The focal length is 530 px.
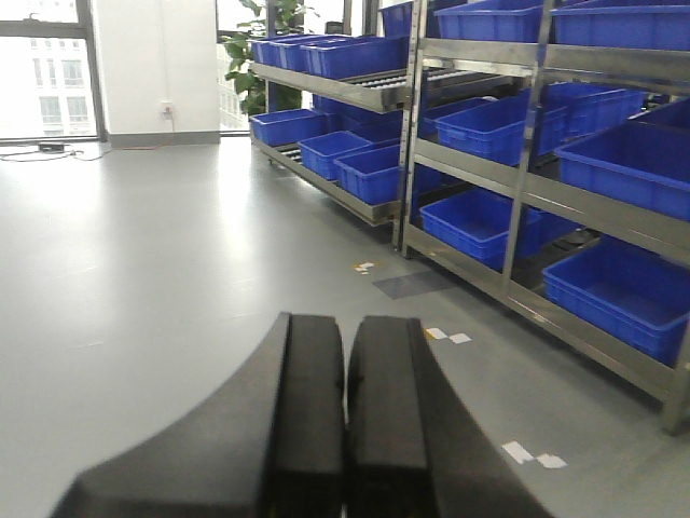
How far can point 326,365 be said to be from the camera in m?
0.10

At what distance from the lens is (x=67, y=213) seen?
2881 mm

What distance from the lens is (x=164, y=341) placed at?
1.75m

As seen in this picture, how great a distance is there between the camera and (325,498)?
0.07m

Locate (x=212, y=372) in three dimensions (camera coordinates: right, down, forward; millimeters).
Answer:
(-358, 417, 1597)

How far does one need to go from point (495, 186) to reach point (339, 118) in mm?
2017

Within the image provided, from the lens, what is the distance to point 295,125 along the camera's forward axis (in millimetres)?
3711

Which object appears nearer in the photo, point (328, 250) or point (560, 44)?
point (560, 44)

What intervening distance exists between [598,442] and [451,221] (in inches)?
43.84

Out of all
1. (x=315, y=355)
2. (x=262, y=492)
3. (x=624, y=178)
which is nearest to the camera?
(x=262, y=492)

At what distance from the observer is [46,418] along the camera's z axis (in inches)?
54.84

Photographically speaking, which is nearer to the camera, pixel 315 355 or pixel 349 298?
pixel 315 355

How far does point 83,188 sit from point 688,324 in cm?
319.5

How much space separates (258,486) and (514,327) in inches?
77.16

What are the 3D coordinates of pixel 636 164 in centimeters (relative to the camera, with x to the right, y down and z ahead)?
(95.6, -21.6, 168.7)

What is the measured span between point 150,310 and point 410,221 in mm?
1136

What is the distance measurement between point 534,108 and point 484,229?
29.73 inches

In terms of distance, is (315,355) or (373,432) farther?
(315,355)

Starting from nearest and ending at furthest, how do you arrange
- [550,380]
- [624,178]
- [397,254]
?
[624,178]
[550,380]
[397,254]

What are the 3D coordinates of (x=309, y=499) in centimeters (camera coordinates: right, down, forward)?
(-0.3, 3.7, 7.4)

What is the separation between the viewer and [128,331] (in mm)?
1796

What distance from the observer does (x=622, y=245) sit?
1761mm

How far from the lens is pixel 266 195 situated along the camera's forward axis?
3293 mm
